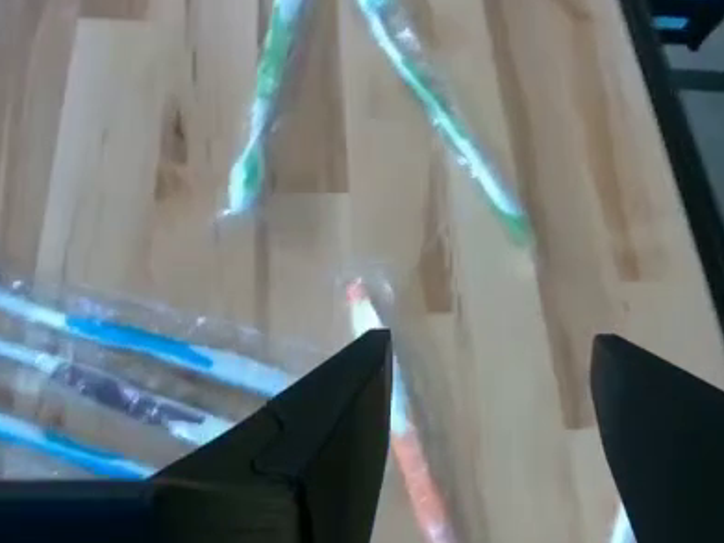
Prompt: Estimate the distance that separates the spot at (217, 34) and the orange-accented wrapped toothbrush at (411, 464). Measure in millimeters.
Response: 239 mm

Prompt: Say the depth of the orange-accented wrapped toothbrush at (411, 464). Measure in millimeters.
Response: 246 mm

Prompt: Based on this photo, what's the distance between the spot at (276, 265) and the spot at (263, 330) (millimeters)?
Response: 31 mm

